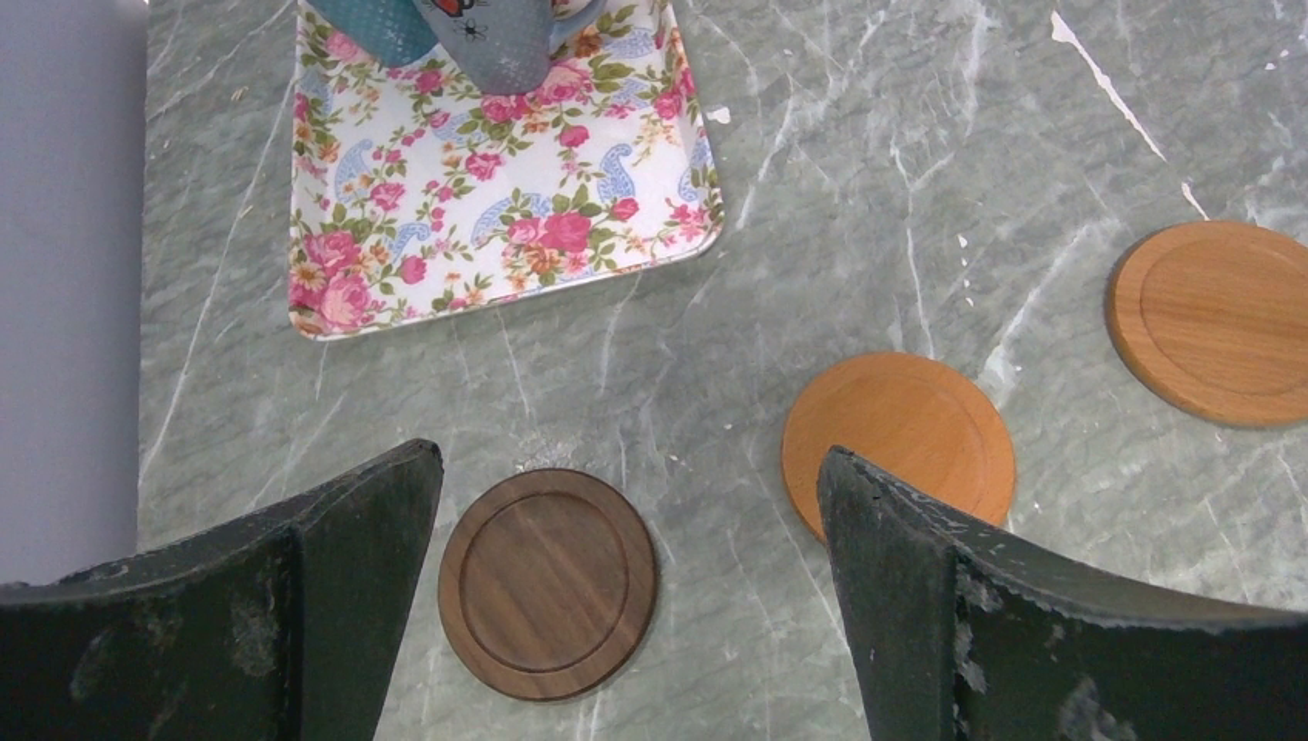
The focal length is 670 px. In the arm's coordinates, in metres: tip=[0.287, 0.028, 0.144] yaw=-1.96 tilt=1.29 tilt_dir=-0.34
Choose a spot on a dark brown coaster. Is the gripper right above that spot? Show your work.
Dark brown coaster: at (546, 587)
Spot straight below the gripper: (686, 543)
Gap right in the picture ≈ -0.055 m
Gap up in the picture ≈ -0.018 m
Picture right, in the arm's axes = (cos(yaw), sin(yaw)) = (cos(-1.96), sin(-1.96)) = (-0.379, -0.925)
Picture up, in the arm's axes = (-sin(yaw), cos(yaw)) = (0.925, -0.379)
Move = gap right × picture right + gap up × picture up = -0.055 × (-0.379, -0.925) + (-0.018) × (0.925, -0.379) = (0.004, 0.058) m
Target = tip + move = (0.287, 0.028) + (0.004, 0.058) = (0.291, 0.086) m
Distance to move = √(0.004² + 0.058²) = 0.058 m
Lined up (within 0.02 m)? 0.058 ≥ 0.02, so no
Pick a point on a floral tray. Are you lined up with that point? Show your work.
Floral tray: at (478, 199)
Spot straight below the gripper: (686, 543)
Gap right in the picture ≈ -0.104 m
Gap up in the picture ≈ 0.171 m
Picture right, in the arm's axes = (cos(yaw), sin(yaw)) = (cos(-1.96), sin(-1.96)) = (-0.379, -0.925)
Picture up, in the arm's axes = (-sin(yaw), cos(yaw)) = (0.925, -0.379)
Move = gap right × picture right + gap up × picture up = -0.104 × (-0.379, -0.925) + 0.171 × (0.925, -0.379) = (0.198, 0.031) m
Target = tip + move = (0.287, 0.028) + (0.198, 0.031) = (0.485, 0.059) m
Distance to move = √(0.198² + 0.031²) = 0.200 m
Lined up (within 0.02 m)? 0.200 ≥ 0.02, so no
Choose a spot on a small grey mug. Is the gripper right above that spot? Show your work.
Small grey mug: at (502, 37)
Spot straight below the gripper: (686, 543)
Gap right in the picture ≈ -0.082 m
Gap up in the picture ≈ 0.231 m
Picture right, in the arm's axes = (cos(yaw), sin(yaw)) = (cos(-1.96), sin(-1.96)) = (-0.379, -0.925)
Picture up, in the arm's axes = (-sin(yaw), cos(yaw)) = (0.925, -0.379)
Move = gap right × picture right + gap up × picture up = -0.082 × (-0.379, -0.925) + 0.231 × (0.925, -0.379) = (0.245, -0.012) m
Target = tip + move = (0.287, 0.028) + (0.245, -0.012) = (0.532, 0.016) m
Distance to move = √(0.245² + (-0.012)²) = 0.245 m
Lined up (within 0.02 m)? 0.245 ≥ 0.02, so no
